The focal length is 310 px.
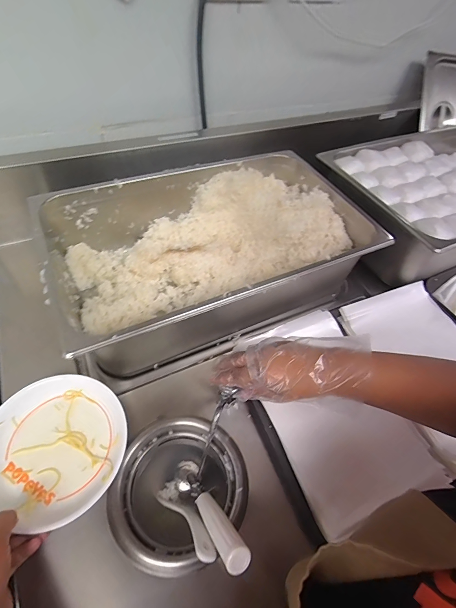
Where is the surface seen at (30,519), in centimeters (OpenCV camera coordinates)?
(-22.1, 24.1, 35.2)

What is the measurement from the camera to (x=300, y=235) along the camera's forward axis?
58.8cm

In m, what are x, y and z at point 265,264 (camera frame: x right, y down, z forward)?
(0.074, -0.079, 0.626)

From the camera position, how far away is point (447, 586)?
216 mm

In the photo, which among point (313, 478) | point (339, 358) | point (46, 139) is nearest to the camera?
point (339, 358)

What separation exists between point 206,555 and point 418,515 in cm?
21.3

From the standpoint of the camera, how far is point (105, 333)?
0.486 m

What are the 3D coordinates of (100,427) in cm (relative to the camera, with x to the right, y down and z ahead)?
(-17.1, 16.6, 42.1)

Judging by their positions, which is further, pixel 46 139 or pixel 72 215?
pixel 46 139

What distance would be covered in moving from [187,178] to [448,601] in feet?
2.075

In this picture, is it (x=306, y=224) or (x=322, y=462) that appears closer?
(x=322, y=462)

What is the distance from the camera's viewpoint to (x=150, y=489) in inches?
17.68

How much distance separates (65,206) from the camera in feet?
1.754

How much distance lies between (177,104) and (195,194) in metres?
0.202

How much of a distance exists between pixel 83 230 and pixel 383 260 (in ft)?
1.887

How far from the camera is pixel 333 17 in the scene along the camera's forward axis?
2.313 ft

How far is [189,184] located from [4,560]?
58.8 centimetres

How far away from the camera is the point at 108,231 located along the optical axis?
606mm

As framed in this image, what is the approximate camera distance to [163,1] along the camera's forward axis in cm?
52.5

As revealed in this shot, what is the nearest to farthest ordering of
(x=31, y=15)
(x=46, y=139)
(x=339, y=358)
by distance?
(x=339, y=358), (x=31, y=15), (x=46, y=139)

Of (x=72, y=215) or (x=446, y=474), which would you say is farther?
(x=72, y=215)

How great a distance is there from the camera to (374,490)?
42.4cm

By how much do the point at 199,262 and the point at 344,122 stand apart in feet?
1.807
